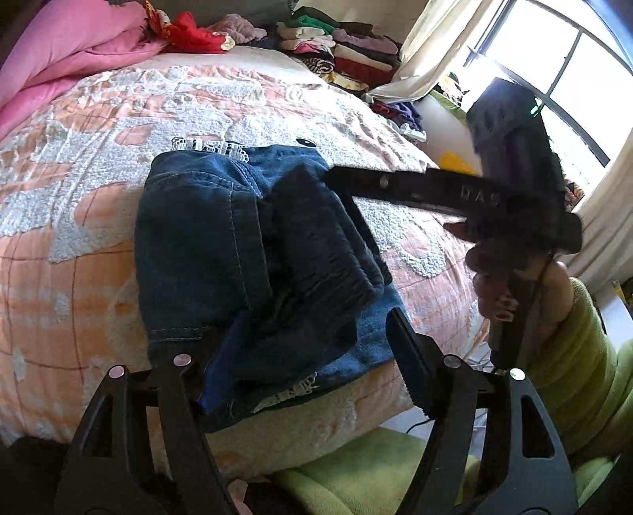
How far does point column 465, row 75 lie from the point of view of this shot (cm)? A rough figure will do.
140
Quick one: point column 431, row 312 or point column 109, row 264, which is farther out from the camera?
point column 431, row 312
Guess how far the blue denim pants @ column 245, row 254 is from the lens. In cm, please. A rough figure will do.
12
